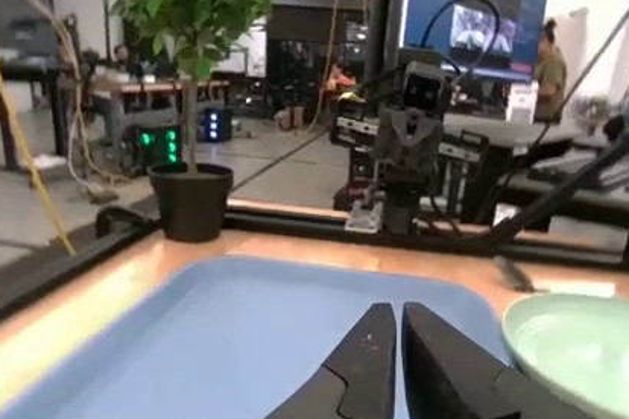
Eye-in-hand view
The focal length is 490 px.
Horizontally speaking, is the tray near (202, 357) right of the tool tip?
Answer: no
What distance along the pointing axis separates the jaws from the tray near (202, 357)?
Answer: Estimated 26.8 cm.
